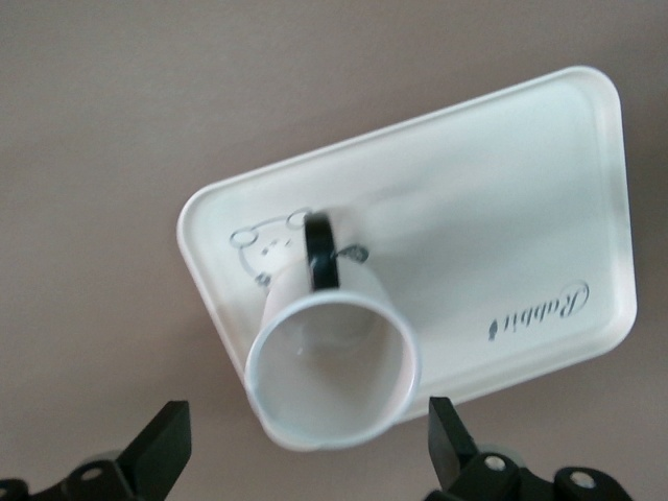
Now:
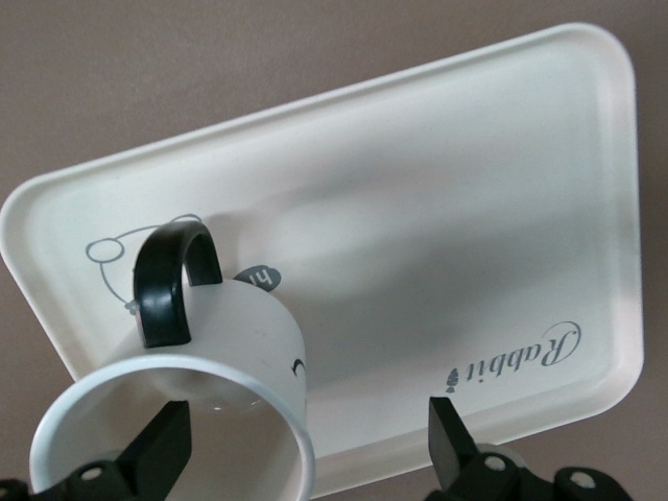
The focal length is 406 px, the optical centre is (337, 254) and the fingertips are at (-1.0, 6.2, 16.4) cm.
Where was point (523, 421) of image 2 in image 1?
[547, 360]
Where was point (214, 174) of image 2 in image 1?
[324, 179]
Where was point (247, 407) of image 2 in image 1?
[350, 349]
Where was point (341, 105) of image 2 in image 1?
[415, 129]
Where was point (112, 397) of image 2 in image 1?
[283, 332]
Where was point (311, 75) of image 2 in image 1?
[395, 108]
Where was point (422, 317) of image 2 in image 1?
[470, 281]
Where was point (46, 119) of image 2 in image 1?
[210, 146]
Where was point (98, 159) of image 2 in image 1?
[247, 172]
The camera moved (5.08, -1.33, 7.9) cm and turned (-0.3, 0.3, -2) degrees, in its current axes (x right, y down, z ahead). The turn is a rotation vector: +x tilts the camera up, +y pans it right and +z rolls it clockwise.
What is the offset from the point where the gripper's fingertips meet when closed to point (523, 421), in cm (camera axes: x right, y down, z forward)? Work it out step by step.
Match in image 1: (547, 360)
Lens distortion: small
Corrected for the turn = (547, 360) rotated by (0.3, -0.3, 2) degrees = (540, 365)
Disparity in y = 365 - 421 = -56 px
Pixels from centre = 365 - 254 = 111 px
Depth = (focal length * move down - pixels from centre * move ahead) / disparity = (406 * (-1.33) - 111 * 7.9) / (-56) = (-539.98 - 876.9) / (-56) = -1416.88 / (-56) = 25.3 cm
Right of the camera ~ 11.8 cm
Down from the camera ~ 10.5 cm
From the fingertips = (right, down, depth) - fingertips = (11.8, 10.5, 25.3) - (-1.0, 6.2, 16.4) = (12.8, 4.3, 8.9) cm
Between the fingers? no
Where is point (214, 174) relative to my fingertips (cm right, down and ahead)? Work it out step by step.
Match in image 1: (324, 179)
Lens distortion: small
Corrected for the turn = (324, 179) rotated by (0.3, -0.3, 2) degrees = (325, 176)
Disparity in x = 325 - 214 = 111 px
Pixels from centre = 325 - 337 = -12 px
Depth = (focal length * move right - pixels from centre * move ahead) / disparity = (406 * 5.08 - (-12) * 7.9) / 111 = (2062.48 - (-94.8)) / 111 = 2157.28 / 111 = 19.4 cm
Right of the camera = (x - centre x) * depth / focal length = (214 - 337) * 19.4 / 406 = -5.9 cm
Down from the camera = (y - centre y) * depth / focal length = (174 - 254) * 19.4 / 406 = -3.8 cm
From the fingertips = (right, down, depth) - fingertips = (-5.9, -3.8, 19.4) - (-1.0, 6.2, 16.4) = (-4.9, -10.0, 3.0) cm
Between the fingers? no
